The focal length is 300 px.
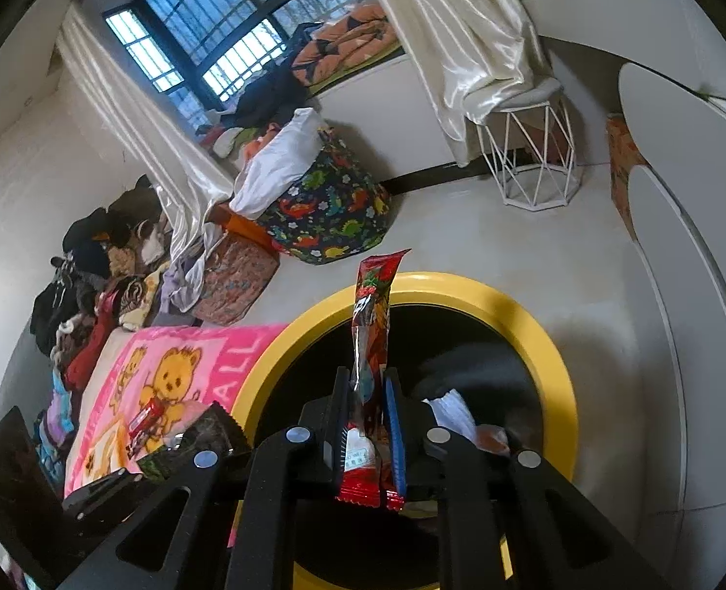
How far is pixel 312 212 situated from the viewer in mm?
1106

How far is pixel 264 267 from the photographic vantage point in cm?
155.8

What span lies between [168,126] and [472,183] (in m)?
1.676

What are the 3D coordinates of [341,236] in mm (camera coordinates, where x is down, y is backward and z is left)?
(-240, -1204, 87)

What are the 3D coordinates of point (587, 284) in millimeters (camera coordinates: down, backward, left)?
(-35, -660, -624)

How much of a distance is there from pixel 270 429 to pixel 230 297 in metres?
1.300

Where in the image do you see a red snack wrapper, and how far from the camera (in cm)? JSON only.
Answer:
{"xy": [372, 325], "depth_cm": 11.9}

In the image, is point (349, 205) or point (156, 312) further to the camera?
point (156, 312)

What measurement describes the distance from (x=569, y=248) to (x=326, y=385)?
85.9cm

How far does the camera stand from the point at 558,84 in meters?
0.612

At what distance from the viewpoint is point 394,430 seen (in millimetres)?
83

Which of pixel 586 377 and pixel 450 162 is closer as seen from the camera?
pixel 586 377

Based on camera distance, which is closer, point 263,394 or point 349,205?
point 263,394

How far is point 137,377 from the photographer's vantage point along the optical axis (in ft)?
1.716

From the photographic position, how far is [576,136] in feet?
2.776

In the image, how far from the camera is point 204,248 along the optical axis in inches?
53.96

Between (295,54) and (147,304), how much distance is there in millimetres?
1576

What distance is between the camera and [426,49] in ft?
2.495
